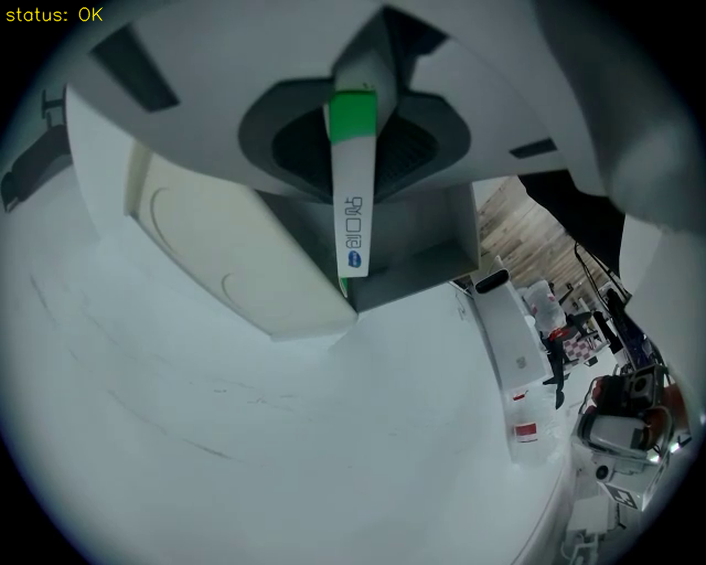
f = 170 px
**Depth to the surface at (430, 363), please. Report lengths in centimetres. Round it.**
54 cm

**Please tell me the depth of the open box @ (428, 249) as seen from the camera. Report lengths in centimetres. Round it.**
16 cm

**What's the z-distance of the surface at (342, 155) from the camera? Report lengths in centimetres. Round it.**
8 cm

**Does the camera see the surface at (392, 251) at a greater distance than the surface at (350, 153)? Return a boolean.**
true

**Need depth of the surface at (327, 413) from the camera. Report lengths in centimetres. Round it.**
32 cm

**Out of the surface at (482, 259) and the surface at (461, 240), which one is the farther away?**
the surface at (482, 259)

